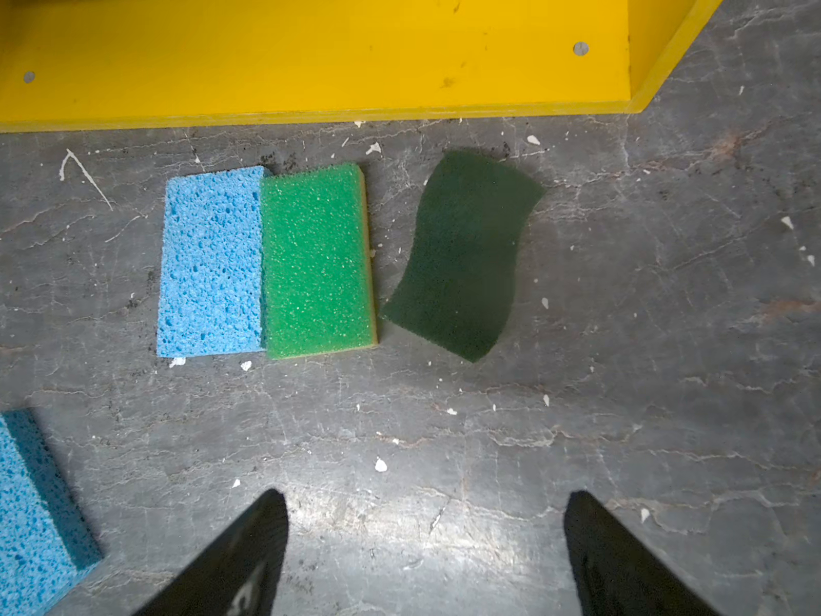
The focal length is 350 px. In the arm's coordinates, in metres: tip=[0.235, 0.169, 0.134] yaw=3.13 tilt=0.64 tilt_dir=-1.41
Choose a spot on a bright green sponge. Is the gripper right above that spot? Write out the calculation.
Bright green sponge: pixel (318, 262)
Spot straight below the gripper: (449, 427)
Error right in the picture: about -0.081 m
Error up in the picture: about 0.098 m
Picture right, in the arm's axes = (cos(yaw), sin(yaw)) = (cos(3.13), sin(3.13)) = (-1.000, 0.012)
Picture up, in the arm's axes = (-sin(yaw), cos(yaw)) = (-0.012, -1.000)
Move = error right * picture right + error up * picture up = -0.081 * (-1.000, 0.012) + 0.098 * (-0.012, -1.000) = (0.080, -0.099) m
New position = tip + move = (0.235, 0.169) + (0.080, -0.099) = (0.315, 0.070) m
Length of the move = sqrt(0.080^2 + (-0.099)^2) = 0.127 m
Lined up (within 0.02 m)? 0.127 >= 0.02, so no
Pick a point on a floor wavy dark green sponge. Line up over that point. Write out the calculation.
Floor wavy dark green sponge: pixel (462, 256)
Spot straight below the gripper: (449, 427)
Error right in the picture: about 0.010 m
Error up in the picture: about 0.096 m
Picture right, in the arm's axes = (cos(yaw), sin(yaw)) = (cos(3.13), sin(3.13)) = (-1.000, 0.012)
Picture up, in the arm's axes = (-sin(yaw), cos(yaw)) = (-0.012, -1.000)
Move = error right * picture right + error up * picture up = 0.010 * (-1.000, 0.012) + 0.096 * (-0.012, -1.000) = (-0.011, -0.096) m
New position = tip + move = (0.235, 0.169) + (-0.011, -0.096) = (0.224, 0.073) m
Length of the move = sqrt((-0.011)^2 + (-0.096)^2) = 0.097 m
Lined up before moving (within 0.02 m)? 0.097 >= 0.02, so no
